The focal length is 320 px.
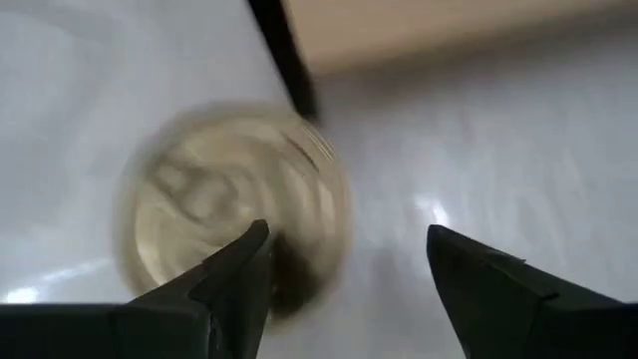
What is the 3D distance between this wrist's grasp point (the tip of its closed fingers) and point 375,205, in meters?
0.054

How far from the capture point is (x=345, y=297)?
15.1 centimetres

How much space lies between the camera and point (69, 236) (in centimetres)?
17.5

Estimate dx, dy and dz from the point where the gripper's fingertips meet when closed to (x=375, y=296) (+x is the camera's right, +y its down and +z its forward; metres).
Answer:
(0.013, 0.035, 0.040)

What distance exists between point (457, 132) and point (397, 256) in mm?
72

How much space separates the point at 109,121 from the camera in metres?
0.192

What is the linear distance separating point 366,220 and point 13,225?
199 mm

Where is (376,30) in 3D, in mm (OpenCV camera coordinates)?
(22, -64, 135)

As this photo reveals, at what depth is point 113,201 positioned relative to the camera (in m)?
0.177

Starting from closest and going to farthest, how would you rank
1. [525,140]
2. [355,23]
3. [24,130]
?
[355,23], [525,140], [24,130]

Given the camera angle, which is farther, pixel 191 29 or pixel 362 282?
pixel 191 29

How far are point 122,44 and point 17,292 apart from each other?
0.513 feet

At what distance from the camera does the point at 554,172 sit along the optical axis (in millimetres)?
156

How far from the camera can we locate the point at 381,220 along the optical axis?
0.520 ft

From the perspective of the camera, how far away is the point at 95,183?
0.596 ft

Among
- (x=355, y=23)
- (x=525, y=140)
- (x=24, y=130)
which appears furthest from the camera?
(x=24, y=130)

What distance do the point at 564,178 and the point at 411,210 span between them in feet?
0.249

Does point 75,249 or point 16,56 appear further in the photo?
point 16,56

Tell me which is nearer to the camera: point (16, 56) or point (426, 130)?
point (426, 130)

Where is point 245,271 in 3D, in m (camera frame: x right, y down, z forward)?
(-0.019, 0.021, 0.076)

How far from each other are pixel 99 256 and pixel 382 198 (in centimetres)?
15.3

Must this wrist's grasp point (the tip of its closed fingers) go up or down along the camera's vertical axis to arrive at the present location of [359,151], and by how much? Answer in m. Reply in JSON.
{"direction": "up", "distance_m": 0.035}

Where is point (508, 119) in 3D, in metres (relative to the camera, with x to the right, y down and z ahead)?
(0.096, -0.032, 0.165)

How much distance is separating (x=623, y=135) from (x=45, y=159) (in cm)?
31.7

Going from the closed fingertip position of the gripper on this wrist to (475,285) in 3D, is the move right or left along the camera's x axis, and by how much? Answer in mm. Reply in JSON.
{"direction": "right", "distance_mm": 26}

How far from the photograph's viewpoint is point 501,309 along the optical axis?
6.7 cm

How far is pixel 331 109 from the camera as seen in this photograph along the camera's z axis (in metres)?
0.177
